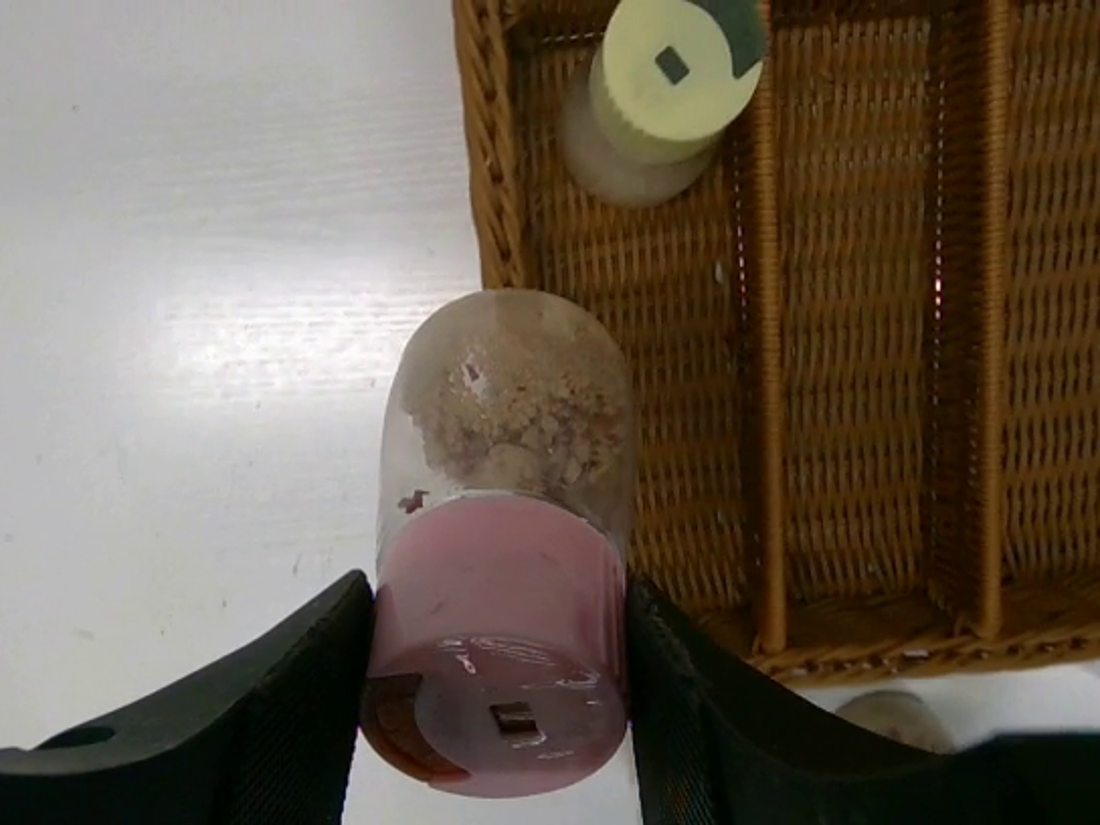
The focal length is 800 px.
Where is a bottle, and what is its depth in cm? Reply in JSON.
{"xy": [508, 460], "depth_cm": 14.1}
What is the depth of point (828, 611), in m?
0.362
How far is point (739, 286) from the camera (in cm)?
34.0
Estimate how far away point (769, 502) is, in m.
0.315
